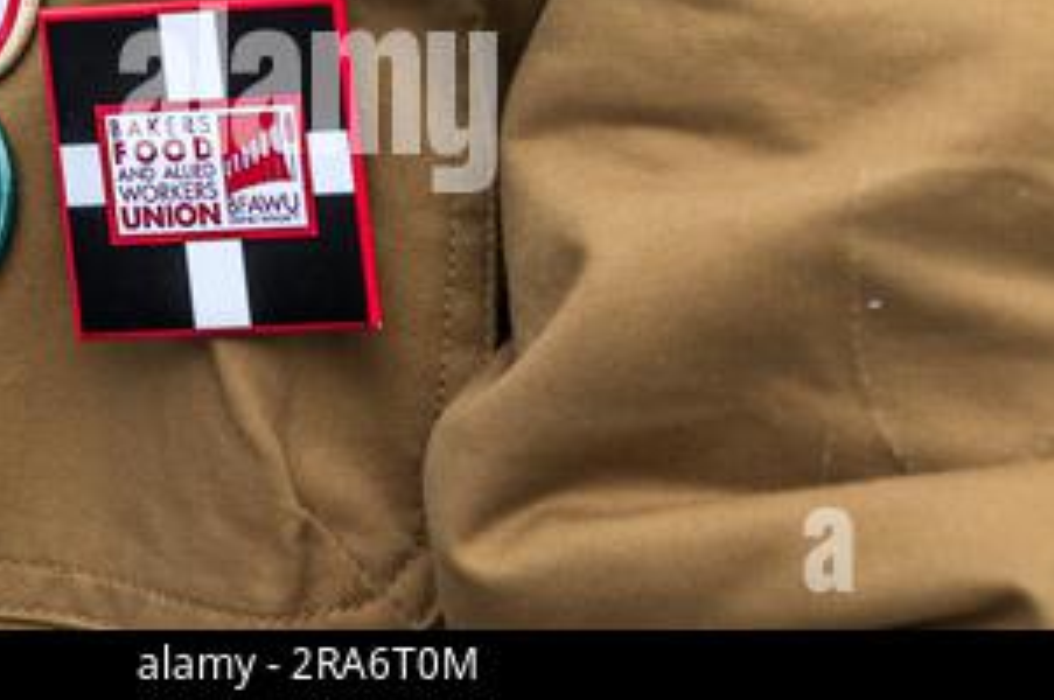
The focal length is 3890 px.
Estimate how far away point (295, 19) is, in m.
0.599
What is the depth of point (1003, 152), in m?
0.543
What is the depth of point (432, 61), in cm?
59.5
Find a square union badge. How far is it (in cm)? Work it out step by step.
Position in the image: (211, 169)
Endpoints: (141, 5), (278, 330)
Size in the image = sqrt((278 - 141)^2 + (330 - 5)^2) = 353 px
Physical size ≈ 5.5 cm
Distance = focal length * physical size / size in the image = 3890 * 5.5 / 353 = 60.6 cm
